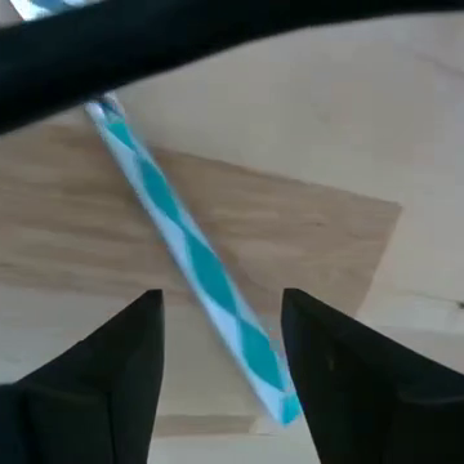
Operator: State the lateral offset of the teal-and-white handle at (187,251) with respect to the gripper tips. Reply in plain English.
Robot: Around 1.1 cm to the left.
